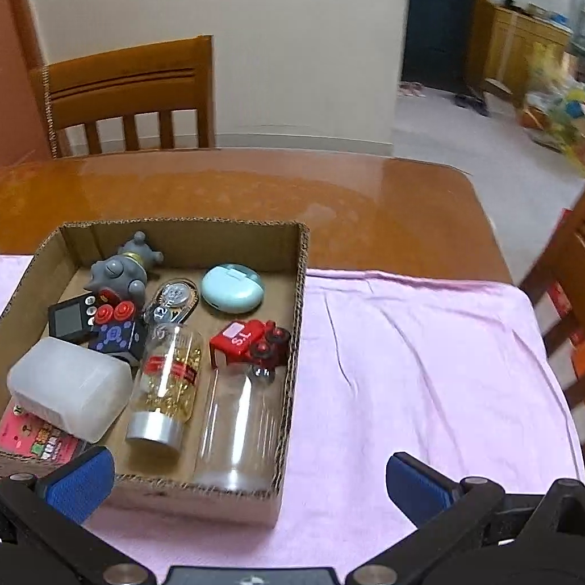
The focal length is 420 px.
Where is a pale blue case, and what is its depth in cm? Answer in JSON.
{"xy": [233, 287], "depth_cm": 36.7}
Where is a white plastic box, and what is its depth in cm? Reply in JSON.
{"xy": [69, 385], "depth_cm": 28.1}
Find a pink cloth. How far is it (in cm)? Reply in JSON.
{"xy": [425, 363], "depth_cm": 35.1}
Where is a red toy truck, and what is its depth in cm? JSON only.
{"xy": [249, 341], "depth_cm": 31.7}
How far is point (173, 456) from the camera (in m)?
0.303
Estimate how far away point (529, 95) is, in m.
2.380
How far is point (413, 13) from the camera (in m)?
2.419
